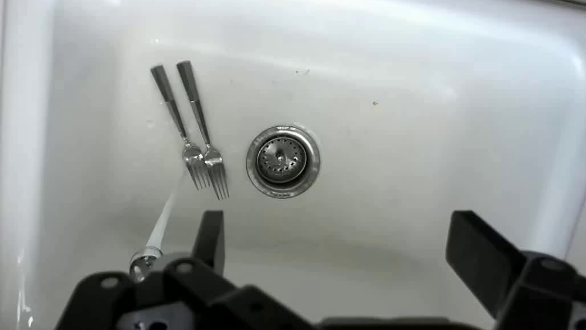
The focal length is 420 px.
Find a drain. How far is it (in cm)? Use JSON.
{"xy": [281, 160], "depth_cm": 65.2}
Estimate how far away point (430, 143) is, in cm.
63.6
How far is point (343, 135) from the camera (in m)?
0.639
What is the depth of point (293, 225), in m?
0.663
